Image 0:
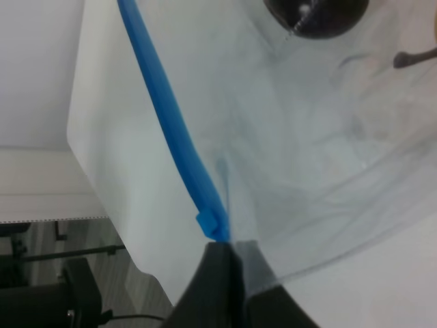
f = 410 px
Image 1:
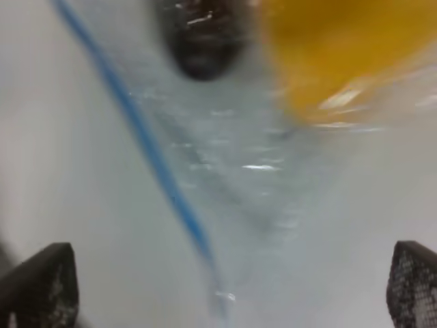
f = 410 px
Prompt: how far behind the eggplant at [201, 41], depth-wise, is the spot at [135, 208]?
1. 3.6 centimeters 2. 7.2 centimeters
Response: 2. 7.2 centimeters

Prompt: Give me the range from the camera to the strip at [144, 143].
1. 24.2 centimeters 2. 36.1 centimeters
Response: 2. 36.1 centimeters

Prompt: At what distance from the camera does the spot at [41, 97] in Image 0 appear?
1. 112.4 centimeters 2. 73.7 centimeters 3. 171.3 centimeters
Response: 2. 73.7 centimeters

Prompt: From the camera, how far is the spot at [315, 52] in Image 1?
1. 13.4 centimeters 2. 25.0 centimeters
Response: 2. 25.0 centimeters

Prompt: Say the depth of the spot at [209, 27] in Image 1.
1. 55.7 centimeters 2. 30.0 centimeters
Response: 2. 30.0 centimeters

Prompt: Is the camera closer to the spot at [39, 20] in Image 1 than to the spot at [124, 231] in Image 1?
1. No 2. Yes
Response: 1. No

